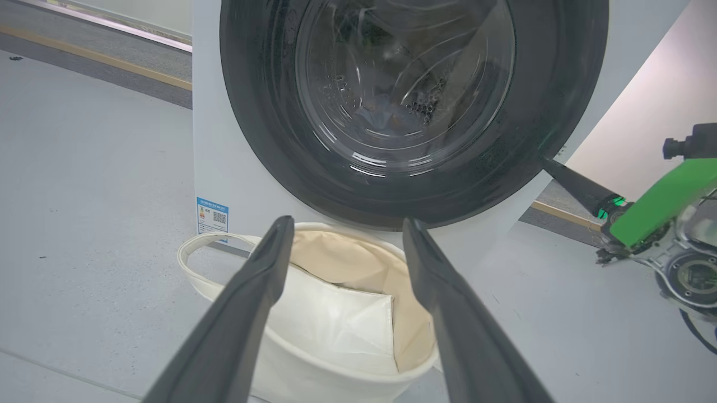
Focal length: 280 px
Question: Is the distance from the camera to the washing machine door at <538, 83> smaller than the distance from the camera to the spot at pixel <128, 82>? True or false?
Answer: true

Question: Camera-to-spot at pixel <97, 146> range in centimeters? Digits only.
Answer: 82.9

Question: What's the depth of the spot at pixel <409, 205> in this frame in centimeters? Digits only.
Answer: 46.0

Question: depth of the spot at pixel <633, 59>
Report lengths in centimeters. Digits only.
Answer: 33.1

